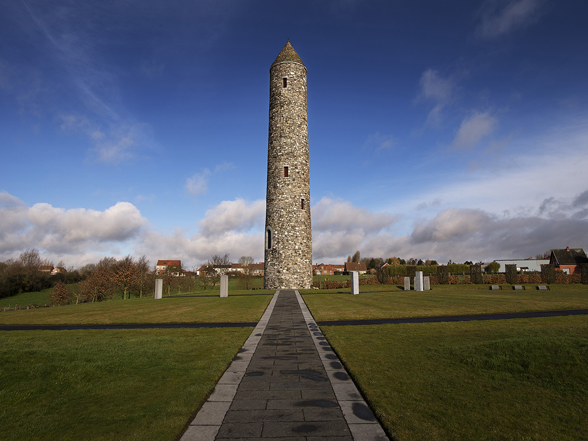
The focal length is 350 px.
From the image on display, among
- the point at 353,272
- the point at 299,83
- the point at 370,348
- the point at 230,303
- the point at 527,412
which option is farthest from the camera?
the point at 299,83

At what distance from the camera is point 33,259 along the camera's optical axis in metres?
59.2

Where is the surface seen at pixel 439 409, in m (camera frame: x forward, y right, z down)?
(4.51, 1.90, 2.46)

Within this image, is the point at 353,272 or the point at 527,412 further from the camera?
the point at 353,272

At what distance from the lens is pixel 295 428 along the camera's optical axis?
13.2 feet

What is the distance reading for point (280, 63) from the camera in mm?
31362

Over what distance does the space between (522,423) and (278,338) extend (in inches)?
251

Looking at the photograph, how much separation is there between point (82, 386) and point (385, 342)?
257 inches

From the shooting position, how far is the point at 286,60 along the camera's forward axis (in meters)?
31.3

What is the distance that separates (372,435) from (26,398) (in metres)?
5.22

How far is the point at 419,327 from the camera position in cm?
1088

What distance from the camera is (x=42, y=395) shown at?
543 cm

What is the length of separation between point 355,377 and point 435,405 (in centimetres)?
146

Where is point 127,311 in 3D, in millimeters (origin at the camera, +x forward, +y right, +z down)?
(16735, -8102, 4417)

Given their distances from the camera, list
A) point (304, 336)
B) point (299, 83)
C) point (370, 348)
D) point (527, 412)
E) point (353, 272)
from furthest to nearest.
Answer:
1. point (299, 83)
2. point (353, 272)
3. point (304, 336)
4. point (370, 348)
5. point (527, 412)

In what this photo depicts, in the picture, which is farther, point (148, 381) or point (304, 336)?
point (304, 336)

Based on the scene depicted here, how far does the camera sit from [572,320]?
11.6 meters

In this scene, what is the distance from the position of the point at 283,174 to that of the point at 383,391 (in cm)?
2573

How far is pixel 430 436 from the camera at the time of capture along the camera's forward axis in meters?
3.78

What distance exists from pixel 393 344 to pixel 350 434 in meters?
5.00

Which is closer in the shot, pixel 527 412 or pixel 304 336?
pixel 527 412

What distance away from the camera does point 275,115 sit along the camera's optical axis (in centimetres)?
3094

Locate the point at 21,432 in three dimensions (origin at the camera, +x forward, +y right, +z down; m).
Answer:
(4.09, -3.24, 2.53)
